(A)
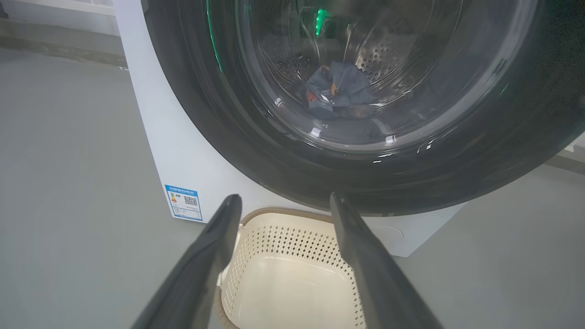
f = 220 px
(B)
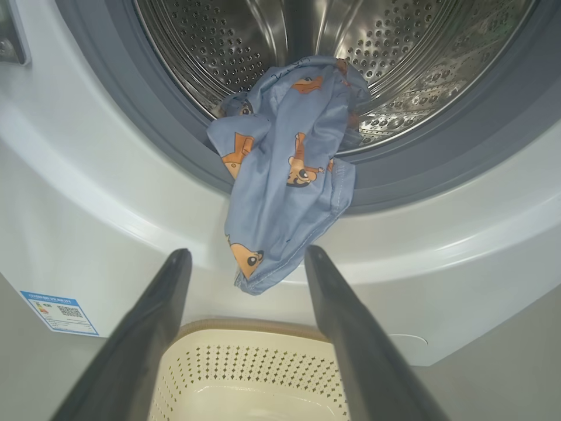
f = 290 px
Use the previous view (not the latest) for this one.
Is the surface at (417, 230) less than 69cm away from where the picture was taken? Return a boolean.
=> true
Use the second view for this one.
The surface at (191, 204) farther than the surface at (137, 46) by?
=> approx. 5.9cm
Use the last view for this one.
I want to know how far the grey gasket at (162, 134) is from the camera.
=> approx. 18.5cm
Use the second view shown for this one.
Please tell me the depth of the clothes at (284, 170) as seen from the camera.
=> approx. 21.1cm
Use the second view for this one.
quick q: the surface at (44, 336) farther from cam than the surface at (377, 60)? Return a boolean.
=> false
